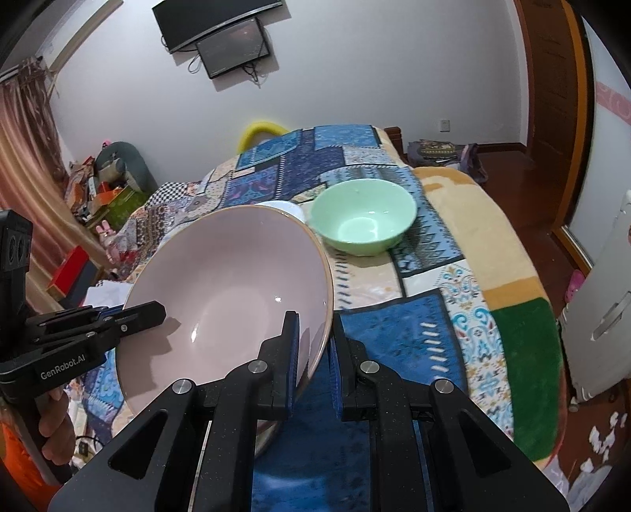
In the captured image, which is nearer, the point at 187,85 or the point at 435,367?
the point at 435,367

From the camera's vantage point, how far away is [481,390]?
0.152m

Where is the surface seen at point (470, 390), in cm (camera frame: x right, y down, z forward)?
(14.2, 11.2, 15.7)

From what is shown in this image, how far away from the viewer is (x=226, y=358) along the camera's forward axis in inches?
6.10

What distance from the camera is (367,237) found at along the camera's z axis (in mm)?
340

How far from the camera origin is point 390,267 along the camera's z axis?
0.282 meters

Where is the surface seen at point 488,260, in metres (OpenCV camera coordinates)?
(0.209, -0.002, 0.229)

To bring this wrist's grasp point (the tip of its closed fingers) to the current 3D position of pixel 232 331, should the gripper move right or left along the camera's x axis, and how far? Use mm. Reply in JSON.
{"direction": "left", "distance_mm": 56}

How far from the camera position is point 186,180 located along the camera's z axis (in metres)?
1.598

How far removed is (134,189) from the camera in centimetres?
136.7

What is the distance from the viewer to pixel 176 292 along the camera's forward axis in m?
0.176

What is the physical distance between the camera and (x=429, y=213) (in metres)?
0.309

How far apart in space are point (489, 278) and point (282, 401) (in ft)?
0.848

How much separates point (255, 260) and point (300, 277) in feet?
0.152

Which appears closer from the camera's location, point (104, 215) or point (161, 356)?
point (161, 356)

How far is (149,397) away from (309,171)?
592mm

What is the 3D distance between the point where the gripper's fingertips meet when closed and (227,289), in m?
0.087

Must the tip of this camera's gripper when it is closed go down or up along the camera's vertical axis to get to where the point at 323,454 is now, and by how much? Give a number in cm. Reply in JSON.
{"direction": "down", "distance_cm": 12.4}

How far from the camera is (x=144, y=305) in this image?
147 millimetres

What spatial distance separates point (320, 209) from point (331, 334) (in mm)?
268

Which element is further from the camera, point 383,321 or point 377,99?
point 377,99

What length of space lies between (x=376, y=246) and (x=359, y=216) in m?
0.103

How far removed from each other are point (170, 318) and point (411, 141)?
5.810 ft

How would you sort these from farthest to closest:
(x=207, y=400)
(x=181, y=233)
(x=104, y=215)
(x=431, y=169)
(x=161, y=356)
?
(x=104, y=215) > (x=431, y=169) > (x=181, y=233) > (x=161, y=356) > (x=207, y=400)

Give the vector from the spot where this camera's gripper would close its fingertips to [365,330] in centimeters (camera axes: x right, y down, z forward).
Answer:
(5.7, 3.3, 10.7)

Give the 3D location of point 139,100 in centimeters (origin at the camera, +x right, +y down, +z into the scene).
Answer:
(-117.6, -112.1, 109.4)

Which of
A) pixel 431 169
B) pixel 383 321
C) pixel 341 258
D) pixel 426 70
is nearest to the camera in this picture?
pixel 383 321
